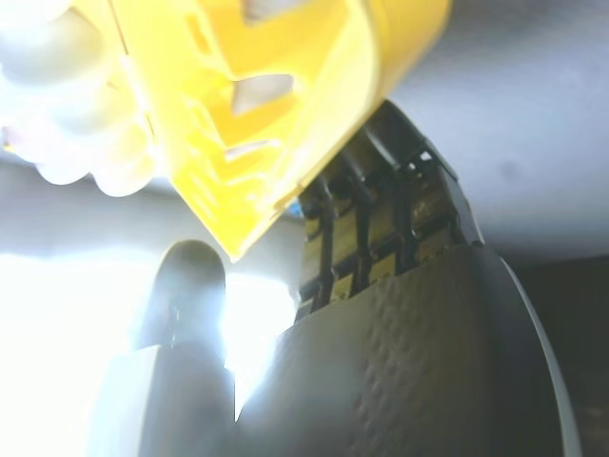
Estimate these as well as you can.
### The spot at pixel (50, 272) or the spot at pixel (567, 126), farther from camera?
spot at pixel (50, 272)

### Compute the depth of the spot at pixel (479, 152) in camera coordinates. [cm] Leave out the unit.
22.5

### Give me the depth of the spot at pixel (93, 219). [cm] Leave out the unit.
38.1

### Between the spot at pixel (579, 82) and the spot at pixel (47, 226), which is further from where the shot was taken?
spot at pixel (47, 226)

